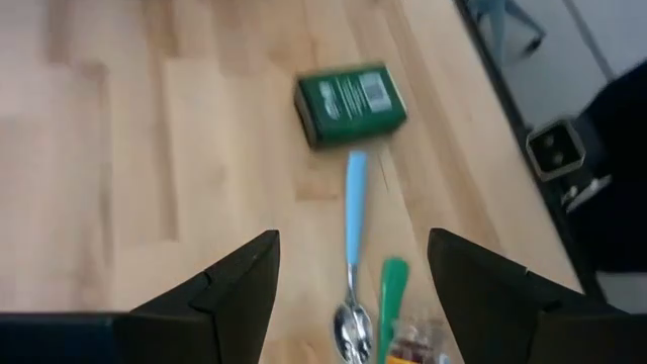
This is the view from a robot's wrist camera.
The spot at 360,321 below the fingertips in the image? Yes
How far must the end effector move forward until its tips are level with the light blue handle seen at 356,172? Roughly 15cm
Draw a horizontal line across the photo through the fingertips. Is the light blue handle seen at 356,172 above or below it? Above
